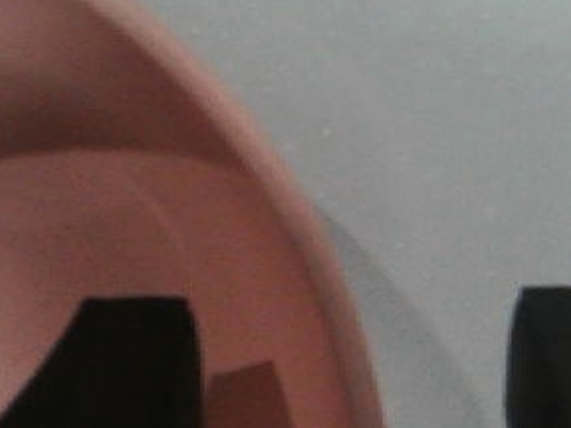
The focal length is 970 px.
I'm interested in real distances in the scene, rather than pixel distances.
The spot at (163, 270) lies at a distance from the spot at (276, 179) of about 2.2 cm.
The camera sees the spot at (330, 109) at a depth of 15.9 cm.
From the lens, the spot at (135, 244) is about 15.4 cm away.
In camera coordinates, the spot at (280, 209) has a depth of 15.0 cm.
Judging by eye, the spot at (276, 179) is 15.2 cm from the camera.
